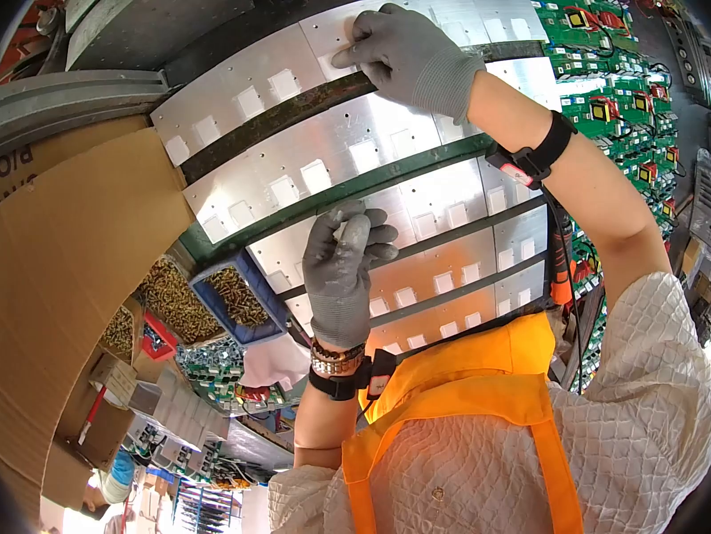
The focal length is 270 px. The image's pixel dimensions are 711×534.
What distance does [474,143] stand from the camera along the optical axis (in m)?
0.310

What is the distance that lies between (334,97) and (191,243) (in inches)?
11.36

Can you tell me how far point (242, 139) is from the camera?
294mm

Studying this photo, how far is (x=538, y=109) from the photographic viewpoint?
161 millimetres

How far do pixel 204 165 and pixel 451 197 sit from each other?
32.4cm

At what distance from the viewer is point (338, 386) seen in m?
0.292

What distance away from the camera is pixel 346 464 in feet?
0.743

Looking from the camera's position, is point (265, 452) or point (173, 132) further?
point (265, 452)

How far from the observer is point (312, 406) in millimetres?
310

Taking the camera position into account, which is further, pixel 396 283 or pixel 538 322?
pixel 538 322

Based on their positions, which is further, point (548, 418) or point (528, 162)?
point (528, 162)

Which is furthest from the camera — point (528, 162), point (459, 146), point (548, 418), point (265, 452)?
point (265, 452)

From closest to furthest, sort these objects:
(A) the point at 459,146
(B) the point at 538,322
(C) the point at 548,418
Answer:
1. (C) the point at 548,418
2. (A) the point at 459,146
3. (B) the point at 538,322

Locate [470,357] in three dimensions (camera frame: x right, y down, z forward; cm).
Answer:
(18.3, 14.6, 39.4)

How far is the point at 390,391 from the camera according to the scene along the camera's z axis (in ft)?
1.509

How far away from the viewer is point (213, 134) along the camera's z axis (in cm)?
26.2

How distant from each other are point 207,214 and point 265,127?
0.133 m

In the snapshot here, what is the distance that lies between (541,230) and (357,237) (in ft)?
1.027

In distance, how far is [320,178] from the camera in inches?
11.94

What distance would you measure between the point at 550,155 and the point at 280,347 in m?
0.514

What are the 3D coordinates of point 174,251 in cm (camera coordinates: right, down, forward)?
(-26.2, -2.1, 33.1)

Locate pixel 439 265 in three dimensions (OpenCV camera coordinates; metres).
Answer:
(0.120, -0.002, 0.377)

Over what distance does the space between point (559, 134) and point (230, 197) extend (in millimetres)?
359
